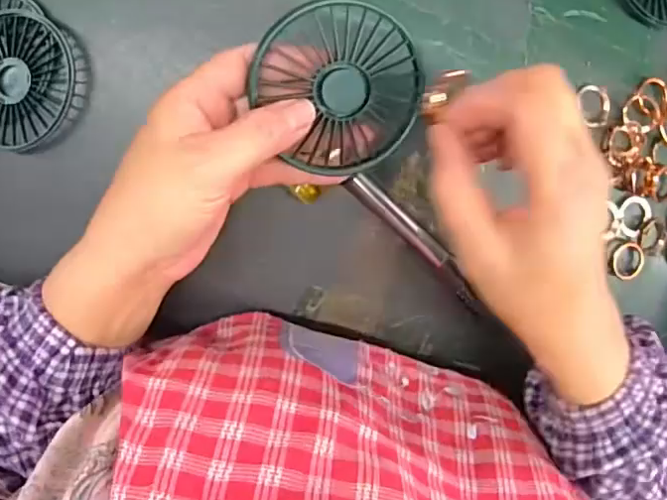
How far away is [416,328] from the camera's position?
1.347ft

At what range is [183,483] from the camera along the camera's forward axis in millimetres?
222

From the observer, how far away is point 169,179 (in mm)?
263

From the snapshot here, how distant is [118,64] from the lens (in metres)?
0.358

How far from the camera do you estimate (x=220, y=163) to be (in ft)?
0.869

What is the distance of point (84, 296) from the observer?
0.912 feet

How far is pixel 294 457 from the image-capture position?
0.243 m

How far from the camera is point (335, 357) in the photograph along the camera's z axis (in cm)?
33.0
